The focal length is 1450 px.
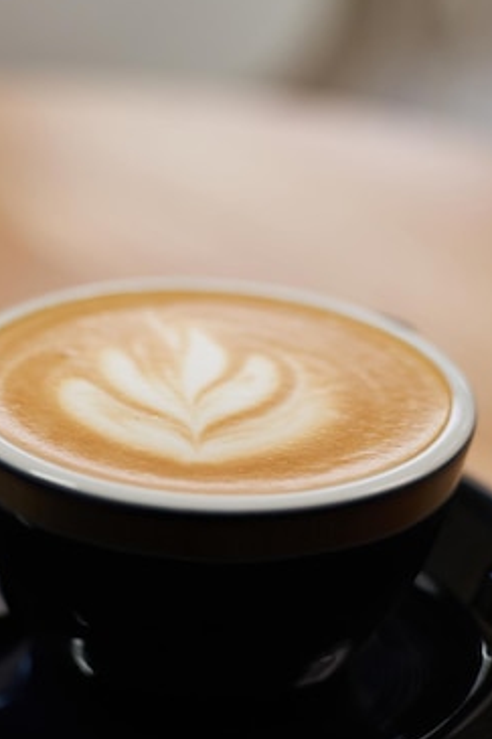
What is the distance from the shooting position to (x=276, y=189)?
81 cm

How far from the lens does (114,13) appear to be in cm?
146

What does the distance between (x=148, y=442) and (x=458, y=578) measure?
12 centimetres

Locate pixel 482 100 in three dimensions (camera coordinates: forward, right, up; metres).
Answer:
(1.85, 0.30, 0.34)

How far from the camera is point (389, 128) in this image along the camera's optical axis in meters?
0.92

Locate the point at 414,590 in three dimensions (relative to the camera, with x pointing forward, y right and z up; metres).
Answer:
(0.43, 0.05, -0.07)

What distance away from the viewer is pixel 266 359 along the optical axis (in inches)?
16.4

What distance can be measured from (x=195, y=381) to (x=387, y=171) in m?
0.48

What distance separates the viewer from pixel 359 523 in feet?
1.12

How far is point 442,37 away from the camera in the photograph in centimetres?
185

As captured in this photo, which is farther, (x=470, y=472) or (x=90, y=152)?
(x=90, y=152)

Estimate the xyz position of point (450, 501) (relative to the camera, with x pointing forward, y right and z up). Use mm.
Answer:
(376, 53, -34)

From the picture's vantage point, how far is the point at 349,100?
194cm

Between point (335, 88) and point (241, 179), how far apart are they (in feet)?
3.84

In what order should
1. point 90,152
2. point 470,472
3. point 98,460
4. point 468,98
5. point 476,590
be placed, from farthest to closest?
point 468,98, point 90,152, point 470,472, point 476,590, point 98,460

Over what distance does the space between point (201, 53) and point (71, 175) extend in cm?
67

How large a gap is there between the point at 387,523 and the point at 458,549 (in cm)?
11

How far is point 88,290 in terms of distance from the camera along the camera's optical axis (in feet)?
1.47

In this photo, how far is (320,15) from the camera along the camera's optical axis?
4.74 ft

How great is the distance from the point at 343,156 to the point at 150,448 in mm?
537

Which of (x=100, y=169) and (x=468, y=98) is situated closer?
(x=100, y=169)

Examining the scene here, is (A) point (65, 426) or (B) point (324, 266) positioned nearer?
(A) point (65, 426)

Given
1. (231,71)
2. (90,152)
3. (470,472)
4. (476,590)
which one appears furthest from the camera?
(231,71)
